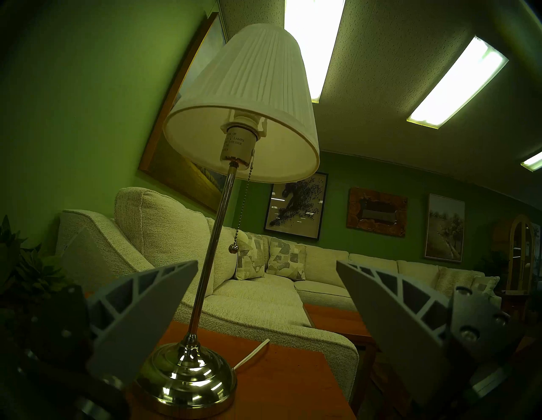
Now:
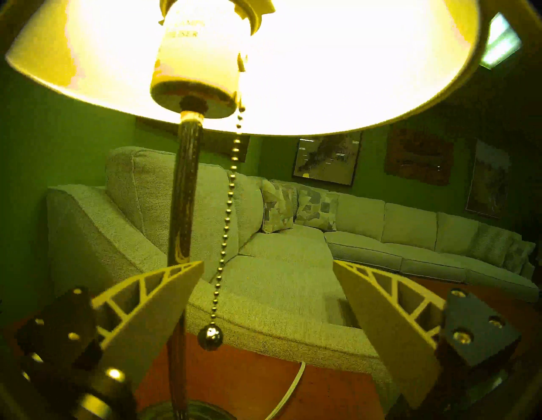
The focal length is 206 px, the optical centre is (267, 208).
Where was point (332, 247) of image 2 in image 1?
[301, 293]
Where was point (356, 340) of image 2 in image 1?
[311, 332]
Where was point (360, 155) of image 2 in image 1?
[324, 212]
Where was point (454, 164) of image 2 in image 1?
[408, 217]
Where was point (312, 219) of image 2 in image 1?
[282, 269]
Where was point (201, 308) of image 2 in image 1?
[190, 306]
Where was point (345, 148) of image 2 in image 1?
[311, 205]
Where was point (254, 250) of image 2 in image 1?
[227, 292]
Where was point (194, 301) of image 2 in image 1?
[185, 301]
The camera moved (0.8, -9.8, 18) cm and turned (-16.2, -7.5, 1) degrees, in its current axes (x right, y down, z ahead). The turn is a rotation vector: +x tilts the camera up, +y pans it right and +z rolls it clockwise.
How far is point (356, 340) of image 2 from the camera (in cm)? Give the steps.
Same point in image 1: (311, 332)
Lens distortion: too large to triangulate
Depth: about 37.7 cm
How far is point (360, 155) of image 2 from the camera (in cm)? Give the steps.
Same point in image 1: (324, 212)
Lens distortion: small
With the camera's turn undone = (324, 212) rotated by (16.2, 7.5, -1) degrees = (357, 150)
Shift in y = 150 - 155 = -5 px, too small to triangulate
Depth: about 251.8 cm
